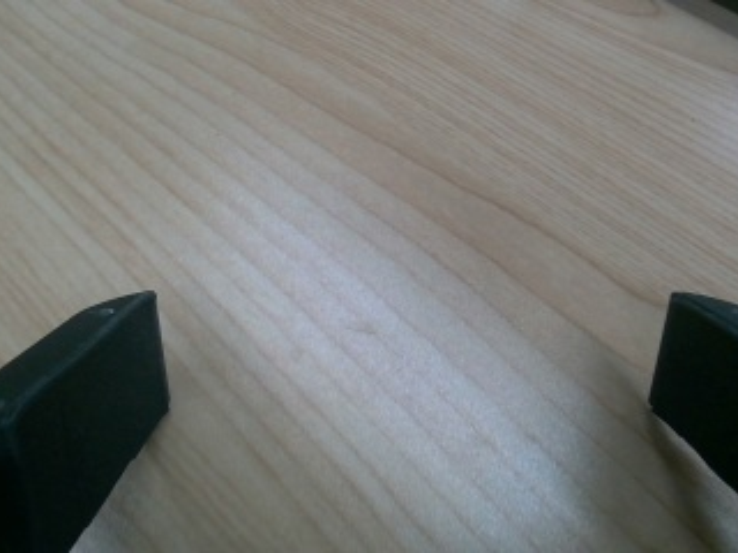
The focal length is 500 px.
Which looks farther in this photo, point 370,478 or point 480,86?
point 480,86

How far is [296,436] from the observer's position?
3.67 inches

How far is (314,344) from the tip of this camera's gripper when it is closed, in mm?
23

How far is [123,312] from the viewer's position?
72 mm

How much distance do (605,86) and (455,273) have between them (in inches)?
2.99

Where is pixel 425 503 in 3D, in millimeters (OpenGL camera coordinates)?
(10, -40, -88)

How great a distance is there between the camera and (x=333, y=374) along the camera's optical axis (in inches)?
3.89

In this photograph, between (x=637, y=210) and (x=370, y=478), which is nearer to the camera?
(x=370, y=478)

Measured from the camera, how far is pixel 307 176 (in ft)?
0.398

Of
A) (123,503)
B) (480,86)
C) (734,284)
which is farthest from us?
(480,86)

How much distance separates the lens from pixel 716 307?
0.243 ft

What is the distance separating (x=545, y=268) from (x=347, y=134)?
0.193 ft

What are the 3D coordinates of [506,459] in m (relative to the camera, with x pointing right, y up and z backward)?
(0.025, -0.034, -0.092)

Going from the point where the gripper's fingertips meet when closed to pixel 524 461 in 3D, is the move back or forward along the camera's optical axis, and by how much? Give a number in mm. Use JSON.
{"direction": "back", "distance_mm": 20}

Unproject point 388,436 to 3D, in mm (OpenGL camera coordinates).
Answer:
(4, -30, -94)

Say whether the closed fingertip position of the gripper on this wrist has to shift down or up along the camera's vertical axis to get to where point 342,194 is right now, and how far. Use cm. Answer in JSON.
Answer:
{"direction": "up", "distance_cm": 2.6}

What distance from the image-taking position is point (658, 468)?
0.304 feet

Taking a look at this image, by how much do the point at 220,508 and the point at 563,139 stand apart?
11.6 centimetres

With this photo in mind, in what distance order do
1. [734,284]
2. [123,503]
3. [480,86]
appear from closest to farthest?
[123,503]
[734,284]
[480,86]

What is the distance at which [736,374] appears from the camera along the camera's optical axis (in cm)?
6.9

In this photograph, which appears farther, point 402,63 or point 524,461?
point 402,63

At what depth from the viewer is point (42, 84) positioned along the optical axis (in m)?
0.133

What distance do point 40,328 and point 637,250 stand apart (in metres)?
0.130

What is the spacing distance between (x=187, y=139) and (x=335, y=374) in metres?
0.072

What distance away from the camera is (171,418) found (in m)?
0.094

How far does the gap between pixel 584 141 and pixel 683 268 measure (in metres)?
0.040

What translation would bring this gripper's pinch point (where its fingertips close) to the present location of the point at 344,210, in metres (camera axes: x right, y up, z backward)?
(-0.014, 0.022, -0.005)
